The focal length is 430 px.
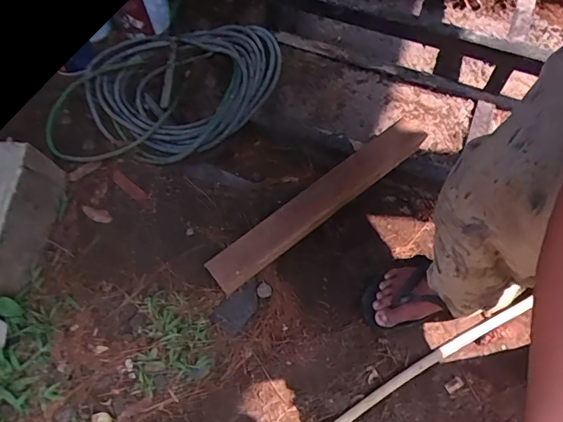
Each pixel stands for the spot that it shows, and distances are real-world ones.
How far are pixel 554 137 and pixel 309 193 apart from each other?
1.645 ft

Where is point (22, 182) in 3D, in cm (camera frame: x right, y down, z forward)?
(-48.7, -5.3, 81.9)

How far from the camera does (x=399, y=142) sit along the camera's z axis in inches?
34.74

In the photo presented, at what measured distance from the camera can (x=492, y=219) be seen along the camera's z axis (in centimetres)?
46.1

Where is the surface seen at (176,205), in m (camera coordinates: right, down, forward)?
(-0.226, -0.011, 0.934)

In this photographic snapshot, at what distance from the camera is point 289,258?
0.87m

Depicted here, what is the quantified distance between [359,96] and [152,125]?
49.4 centimetres

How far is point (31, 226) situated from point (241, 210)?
1.348ft

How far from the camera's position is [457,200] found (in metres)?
0.50

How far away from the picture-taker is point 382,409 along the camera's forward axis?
28.92 inches

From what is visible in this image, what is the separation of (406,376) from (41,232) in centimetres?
74.5

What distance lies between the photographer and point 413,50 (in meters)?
1.10

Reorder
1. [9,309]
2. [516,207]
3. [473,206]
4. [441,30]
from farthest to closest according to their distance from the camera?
1. [441,30]
2. [9,309]
3. [473,206]
4. [516,207]

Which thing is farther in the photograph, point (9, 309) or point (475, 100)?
point (475, 100)

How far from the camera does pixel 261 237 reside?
2.704 ft

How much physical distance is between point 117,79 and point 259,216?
0.62 metres

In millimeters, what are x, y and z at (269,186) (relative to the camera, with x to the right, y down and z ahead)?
(-27, -55, 960)

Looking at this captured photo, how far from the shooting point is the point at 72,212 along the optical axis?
3.056ft

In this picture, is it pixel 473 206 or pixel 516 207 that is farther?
pixel 473 206

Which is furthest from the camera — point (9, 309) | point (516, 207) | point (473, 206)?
point (9, 309)

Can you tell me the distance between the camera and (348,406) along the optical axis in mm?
734

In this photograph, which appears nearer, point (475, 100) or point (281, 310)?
point (281, 310)

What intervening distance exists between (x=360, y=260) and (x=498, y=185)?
1.552 ft
